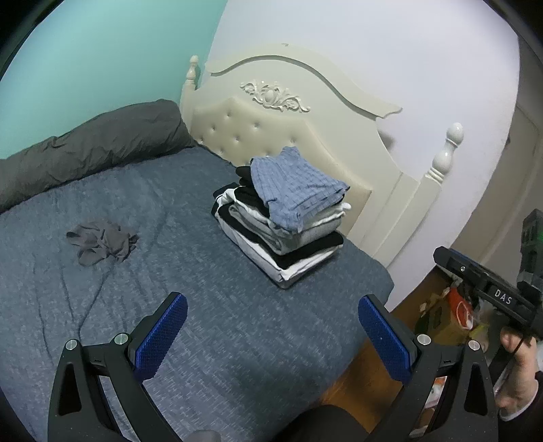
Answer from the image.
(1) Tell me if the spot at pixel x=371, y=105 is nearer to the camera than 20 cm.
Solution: no
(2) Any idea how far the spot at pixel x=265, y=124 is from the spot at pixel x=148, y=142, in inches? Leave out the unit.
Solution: 22.7
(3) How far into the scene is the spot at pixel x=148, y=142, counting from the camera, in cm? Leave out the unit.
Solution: 82.7
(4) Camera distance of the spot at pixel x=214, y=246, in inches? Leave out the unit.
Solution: 24.3
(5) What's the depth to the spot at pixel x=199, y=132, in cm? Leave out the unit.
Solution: 108.5
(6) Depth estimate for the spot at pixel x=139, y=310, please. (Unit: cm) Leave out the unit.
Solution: 39.6
